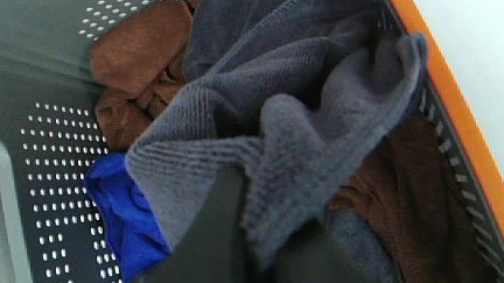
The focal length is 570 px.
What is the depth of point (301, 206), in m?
0.10
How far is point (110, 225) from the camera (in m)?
0.43
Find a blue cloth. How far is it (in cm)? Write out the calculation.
Pixel: (123, 210)
Edges: (101, 156), (147, 267)
Apparent span = sqrt((147 - 101)^2 + (267 - 156)^2) = 120 px
Physical span ≈ 8.9 cm
Depth = focal length * physical span / apparent span = 570 * 8.9 / 120 = 42.3 cm
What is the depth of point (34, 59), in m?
0.41
